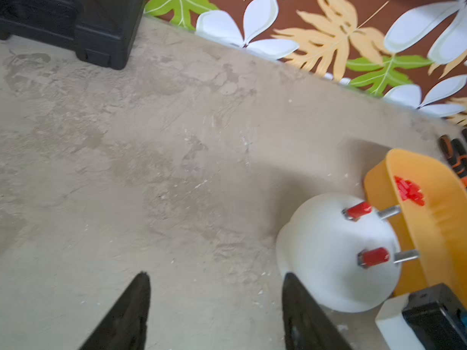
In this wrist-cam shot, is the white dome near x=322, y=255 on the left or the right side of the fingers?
right
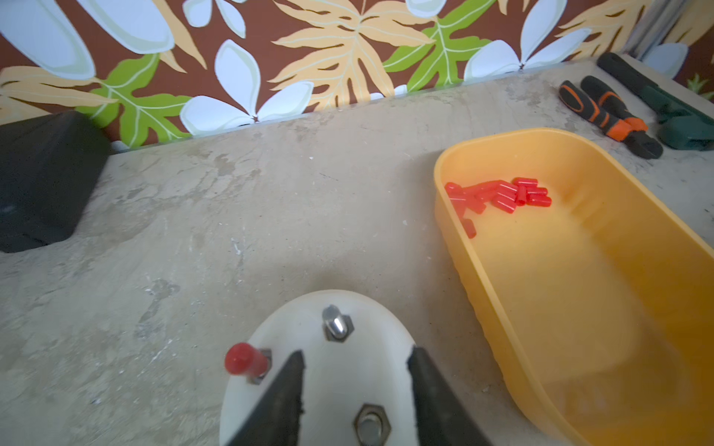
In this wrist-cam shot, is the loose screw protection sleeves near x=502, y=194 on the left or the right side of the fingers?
right
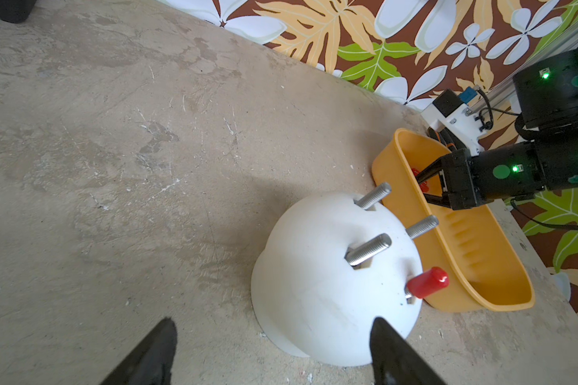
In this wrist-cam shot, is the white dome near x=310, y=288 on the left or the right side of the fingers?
right
